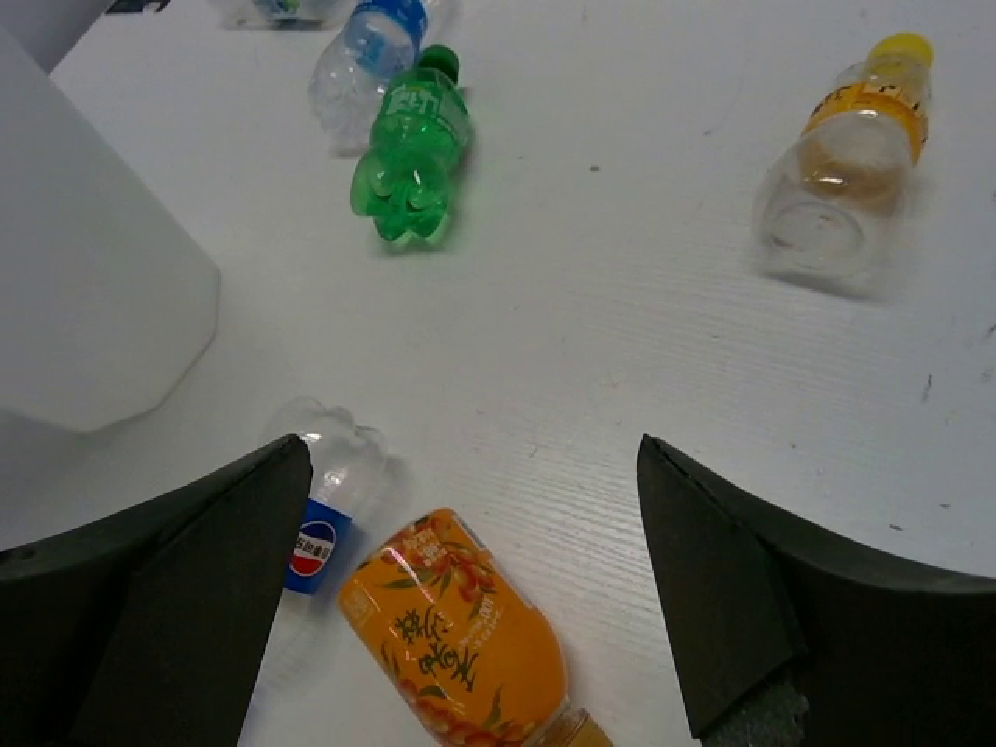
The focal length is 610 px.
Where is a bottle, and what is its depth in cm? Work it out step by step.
Pixel: (464, 646)
Opposite edges: (411, 706), (541, 612)
Span in the image = sqrt((541 - 411)**2 + (706 - 612)**2) = 160 px
Physical span ~ 6.0 cm
Depth = focal length * physical span / span in the image = 610 * 6.0 / 160 = 22.9 cm
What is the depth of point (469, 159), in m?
0.437
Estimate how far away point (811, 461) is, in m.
0.278
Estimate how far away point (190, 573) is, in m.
0.091
